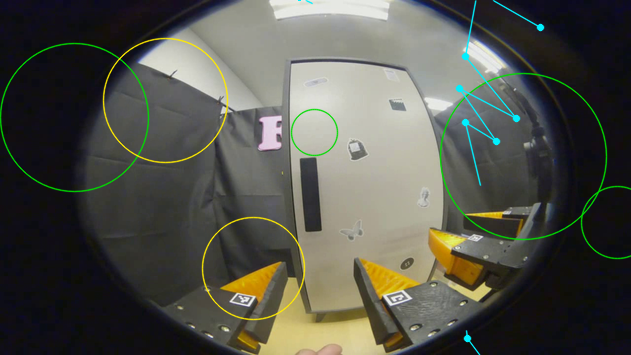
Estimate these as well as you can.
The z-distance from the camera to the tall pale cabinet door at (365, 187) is 30.5 cm.
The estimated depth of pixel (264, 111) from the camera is 123.1 cm.
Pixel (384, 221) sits 29.9 cm from the camera.
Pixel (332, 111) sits 32.4 cm from the camera.
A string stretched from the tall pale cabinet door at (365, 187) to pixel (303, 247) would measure 18.7 cm.
